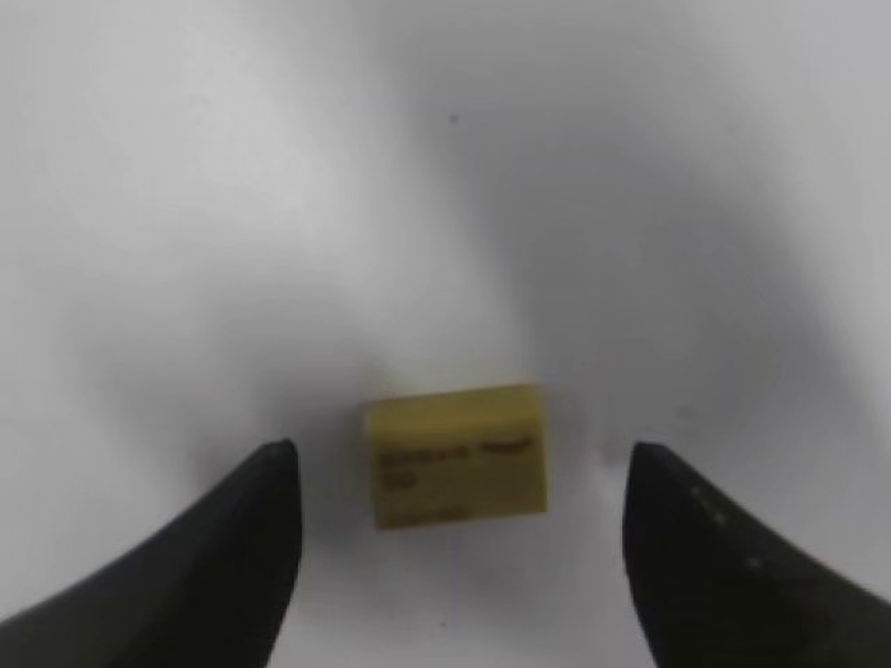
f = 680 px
[request] Need the vertical delta between the gripper's pointing axis and the yellow eraser seen at [460, 455] in gripper coordinates.
[reply] It's 0.8 cm up.
[request] I want to know how far the yellow eraser seen at [460, 455] is from the camera.
[reply] Its depth is about 12.1 cm.
